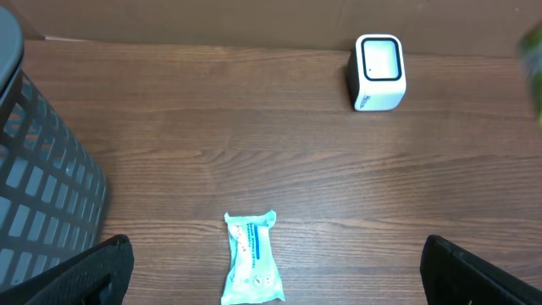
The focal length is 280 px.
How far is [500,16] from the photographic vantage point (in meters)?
0.536

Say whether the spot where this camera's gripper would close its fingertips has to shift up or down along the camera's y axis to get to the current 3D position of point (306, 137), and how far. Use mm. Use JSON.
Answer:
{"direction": "up", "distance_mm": 62}

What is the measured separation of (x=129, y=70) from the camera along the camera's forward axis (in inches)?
21.31

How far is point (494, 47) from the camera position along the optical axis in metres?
0.600

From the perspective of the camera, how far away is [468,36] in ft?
1.898

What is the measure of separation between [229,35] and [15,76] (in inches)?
17.16

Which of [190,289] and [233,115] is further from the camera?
[233,115]

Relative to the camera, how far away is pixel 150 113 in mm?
502

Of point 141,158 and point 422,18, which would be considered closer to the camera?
point 141,158

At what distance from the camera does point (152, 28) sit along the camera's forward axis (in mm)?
567

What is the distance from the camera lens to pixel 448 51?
613mm

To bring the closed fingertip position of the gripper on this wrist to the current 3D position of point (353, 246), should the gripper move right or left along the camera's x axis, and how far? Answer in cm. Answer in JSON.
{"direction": "right", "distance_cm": 12.6}

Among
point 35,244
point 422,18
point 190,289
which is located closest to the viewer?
point 35,244

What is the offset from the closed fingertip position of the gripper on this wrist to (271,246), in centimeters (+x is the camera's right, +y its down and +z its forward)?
(-0.1, 10.6, 32.0)

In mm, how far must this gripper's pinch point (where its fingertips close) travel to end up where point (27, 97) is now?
265

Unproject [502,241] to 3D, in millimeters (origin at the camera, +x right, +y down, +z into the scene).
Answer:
(373, 144, 442)

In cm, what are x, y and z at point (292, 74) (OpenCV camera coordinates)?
(4.1, -16.0, 56.4)

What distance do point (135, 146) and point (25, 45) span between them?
34.4 cm

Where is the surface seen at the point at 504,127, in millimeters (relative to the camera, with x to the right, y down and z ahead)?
(461, -51, 541)

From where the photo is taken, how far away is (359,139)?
50.8cm

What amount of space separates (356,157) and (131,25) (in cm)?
52.3

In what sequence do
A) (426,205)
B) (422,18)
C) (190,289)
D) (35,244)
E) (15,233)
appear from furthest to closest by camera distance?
1. (422,18)
2. (426,205)
3. (190,289)
4. (35,244)
5. (15,233)

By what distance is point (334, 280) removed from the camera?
40.0cm

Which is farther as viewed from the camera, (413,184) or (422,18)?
(422,18)

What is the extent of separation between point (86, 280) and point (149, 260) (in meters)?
0.367

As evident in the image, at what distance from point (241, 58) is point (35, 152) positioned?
0.412 metres

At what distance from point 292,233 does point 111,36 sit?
555mm
